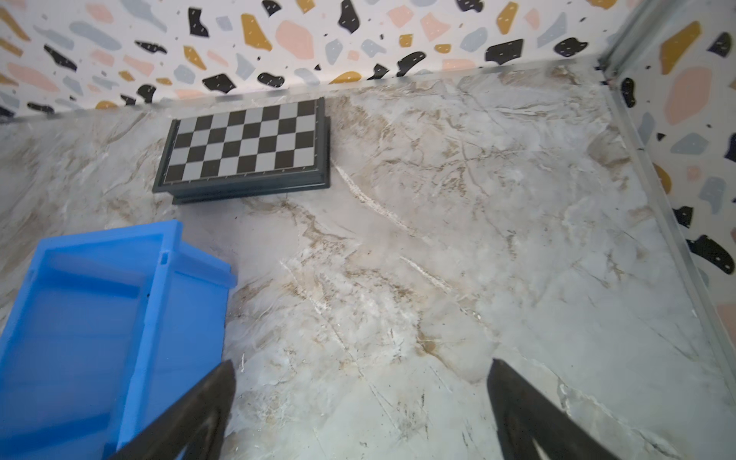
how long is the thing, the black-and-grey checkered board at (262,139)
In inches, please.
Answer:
Approx. 8.7 inches.
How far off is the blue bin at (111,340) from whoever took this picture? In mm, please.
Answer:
Approx. 305 millimeters.
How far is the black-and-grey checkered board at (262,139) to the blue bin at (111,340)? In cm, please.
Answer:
Approx. 29.5 centimeters.
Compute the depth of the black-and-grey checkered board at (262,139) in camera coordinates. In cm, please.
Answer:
Approx. 37.0 centimeters.
